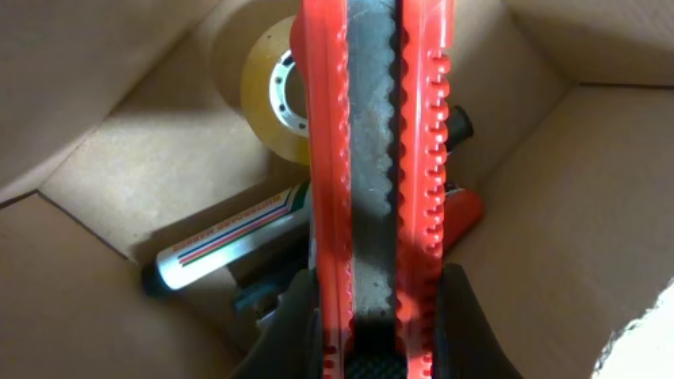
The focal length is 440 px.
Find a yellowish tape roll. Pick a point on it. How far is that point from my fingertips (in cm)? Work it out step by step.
Where the fingertips would meet: at (361, 294), depth ≈ 9.5 cm
Yellowish tape roll: at (279, 126), depth ≈ 15.4 cm
Ahead = object depth - fingertip depth = 15.4 - 9.5 = 5.9 cm
Right of the fingertips ≈ -2.9 cm
Down from the fingertips ≈ -3.8 cm
Straight-line distance = √(ahead² + right² + down²) = √(5.9² + (-2.9)² + (-3.8)²) = 7.6 cm
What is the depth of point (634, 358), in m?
0.222
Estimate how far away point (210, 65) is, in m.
0.165
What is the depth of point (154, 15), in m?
0.128
